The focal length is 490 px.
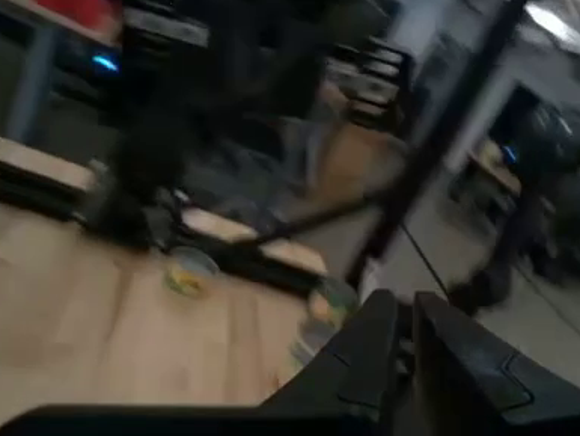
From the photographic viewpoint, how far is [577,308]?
4.39 meters

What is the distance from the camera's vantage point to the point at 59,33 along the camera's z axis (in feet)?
7.52

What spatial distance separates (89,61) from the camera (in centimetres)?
365.7

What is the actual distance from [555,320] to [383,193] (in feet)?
13.86

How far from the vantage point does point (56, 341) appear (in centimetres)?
52.7

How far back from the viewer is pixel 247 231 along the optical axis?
937 millimetres

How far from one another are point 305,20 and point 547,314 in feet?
15.27

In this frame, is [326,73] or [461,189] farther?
[461,189]

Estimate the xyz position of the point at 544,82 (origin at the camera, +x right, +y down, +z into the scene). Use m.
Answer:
(2.790, -1.502, 5.034)

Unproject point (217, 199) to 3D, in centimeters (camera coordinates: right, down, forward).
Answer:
(-41.5, -10.5, 299.3)

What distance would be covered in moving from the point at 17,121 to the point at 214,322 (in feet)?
7.09

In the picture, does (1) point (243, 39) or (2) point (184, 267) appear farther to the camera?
(2) point (184, 267)

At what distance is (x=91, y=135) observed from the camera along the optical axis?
10.133 ft

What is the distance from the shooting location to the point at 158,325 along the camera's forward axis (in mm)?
612

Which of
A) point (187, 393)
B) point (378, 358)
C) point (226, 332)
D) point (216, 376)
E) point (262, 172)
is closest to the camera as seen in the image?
point (378, 358)

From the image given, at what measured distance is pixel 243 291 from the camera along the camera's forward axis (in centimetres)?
76.0

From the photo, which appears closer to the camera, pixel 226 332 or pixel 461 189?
pixel 226 332

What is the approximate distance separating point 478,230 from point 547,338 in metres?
1.67

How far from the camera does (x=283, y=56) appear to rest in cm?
29.1

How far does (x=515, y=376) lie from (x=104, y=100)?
3918mm

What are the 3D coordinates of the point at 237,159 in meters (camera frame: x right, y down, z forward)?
(-0.276, -0.318, 2.742)

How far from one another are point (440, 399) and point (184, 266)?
643 millimetres

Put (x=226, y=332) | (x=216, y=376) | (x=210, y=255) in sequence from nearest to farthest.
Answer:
(x=216, y=376) < (x=226, y=332) < (x=210, y=255)
